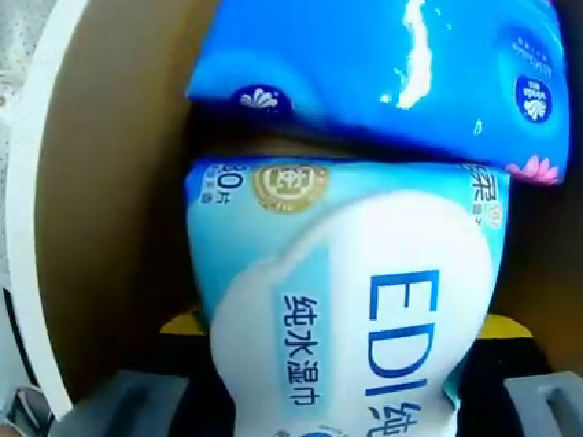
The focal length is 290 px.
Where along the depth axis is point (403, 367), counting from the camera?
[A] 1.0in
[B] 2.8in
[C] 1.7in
B
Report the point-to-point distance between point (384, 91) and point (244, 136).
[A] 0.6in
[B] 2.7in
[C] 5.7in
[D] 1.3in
B
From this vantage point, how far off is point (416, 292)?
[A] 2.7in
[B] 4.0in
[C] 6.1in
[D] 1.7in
A
